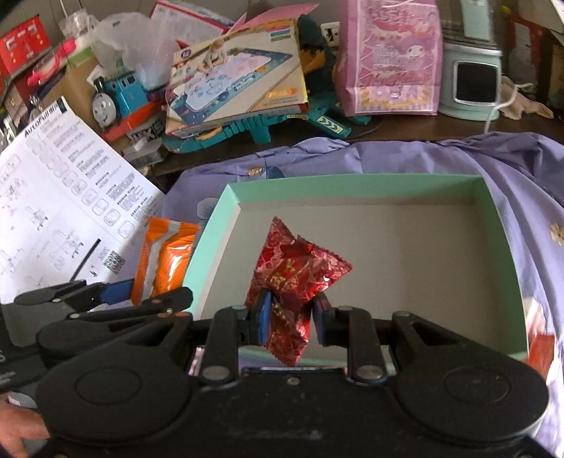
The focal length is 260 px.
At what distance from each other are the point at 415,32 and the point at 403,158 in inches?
9.34

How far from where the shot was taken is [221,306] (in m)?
0.317

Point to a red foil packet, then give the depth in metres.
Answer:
(296,278), 0.130 metres

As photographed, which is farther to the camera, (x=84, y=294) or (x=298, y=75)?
(x=298, y=75)

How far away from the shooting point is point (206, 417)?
41mm

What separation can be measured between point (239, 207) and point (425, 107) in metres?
0.430

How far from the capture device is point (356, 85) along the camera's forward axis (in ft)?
1.357

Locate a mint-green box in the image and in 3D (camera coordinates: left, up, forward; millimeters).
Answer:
(501,247), at (-240, -17, 229)

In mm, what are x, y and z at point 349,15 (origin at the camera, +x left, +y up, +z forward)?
(-88, 337, 294)

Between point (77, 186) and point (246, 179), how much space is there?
0.435 meters

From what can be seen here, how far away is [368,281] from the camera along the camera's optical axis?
0.967ft

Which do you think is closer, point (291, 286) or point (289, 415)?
point (289, 415)

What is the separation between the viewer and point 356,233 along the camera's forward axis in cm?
34.3

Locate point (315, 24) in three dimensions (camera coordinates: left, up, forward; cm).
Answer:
(-5.4, 48.1, 46.3)

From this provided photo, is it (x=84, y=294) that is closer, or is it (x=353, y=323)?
(x=353, y=323)

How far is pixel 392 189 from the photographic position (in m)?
0.335

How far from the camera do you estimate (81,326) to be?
110 millimetres

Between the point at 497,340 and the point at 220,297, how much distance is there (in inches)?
13.51

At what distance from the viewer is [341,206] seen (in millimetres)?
378
